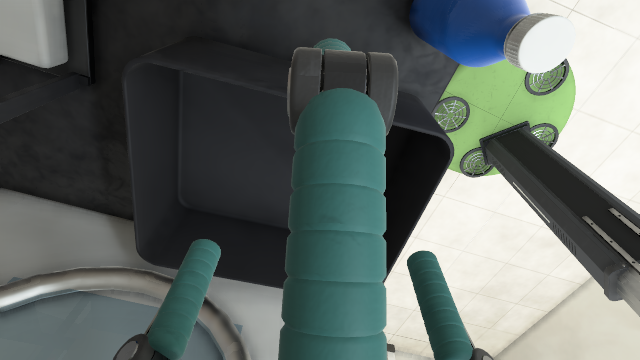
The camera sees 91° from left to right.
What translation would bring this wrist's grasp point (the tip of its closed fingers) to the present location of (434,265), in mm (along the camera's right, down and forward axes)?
(50, 27, 6)

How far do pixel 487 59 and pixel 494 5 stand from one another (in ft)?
0.13

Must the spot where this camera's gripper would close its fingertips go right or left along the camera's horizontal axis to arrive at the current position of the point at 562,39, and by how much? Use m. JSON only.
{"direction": "right", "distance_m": 0.150}

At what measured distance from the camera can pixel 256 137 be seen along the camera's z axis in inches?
19.39

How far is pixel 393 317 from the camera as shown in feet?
7.15

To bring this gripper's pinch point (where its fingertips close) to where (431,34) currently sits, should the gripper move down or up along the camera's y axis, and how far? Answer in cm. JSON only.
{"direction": "up", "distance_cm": 15.8}

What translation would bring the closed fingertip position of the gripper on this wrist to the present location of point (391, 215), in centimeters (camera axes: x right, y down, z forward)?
(11.2, 4.5, 35.8)

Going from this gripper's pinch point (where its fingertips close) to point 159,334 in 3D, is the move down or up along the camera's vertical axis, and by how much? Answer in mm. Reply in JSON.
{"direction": "down", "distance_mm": 41}

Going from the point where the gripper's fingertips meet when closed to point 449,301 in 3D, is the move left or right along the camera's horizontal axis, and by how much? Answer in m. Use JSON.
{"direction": "right", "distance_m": 0.051}

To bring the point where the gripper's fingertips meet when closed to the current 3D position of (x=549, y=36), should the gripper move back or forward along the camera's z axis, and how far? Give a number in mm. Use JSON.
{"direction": "forward", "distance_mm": 63}

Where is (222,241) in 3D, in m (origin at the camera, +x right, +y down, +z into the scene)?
(-0.162, 0.102, 0.523)

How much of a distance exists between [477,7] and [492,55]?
0.131ft

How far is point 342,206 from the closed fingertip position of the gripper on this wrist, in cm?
9.2

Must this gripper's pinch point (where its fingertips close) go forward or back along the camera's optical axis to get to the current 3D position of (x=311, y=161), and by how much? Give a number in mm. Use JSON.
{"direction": "back", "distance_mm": 89}

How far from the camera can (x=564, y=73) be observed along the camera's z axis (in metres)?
1.05

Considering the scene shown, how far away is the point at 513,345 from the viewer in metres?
2.29

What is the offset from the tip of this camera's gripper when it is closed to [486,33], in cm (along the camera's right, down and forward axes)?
(12.6, -12.1, 10.6)

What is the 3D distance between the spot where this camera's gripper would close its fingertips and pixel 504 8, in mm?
217

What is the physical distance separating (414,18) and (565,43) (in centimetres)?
21.2

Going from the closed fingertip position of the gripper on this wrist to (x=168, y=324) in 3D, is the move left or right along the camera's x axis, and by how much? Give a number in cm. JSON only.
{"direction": "left", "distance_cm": 5.2}
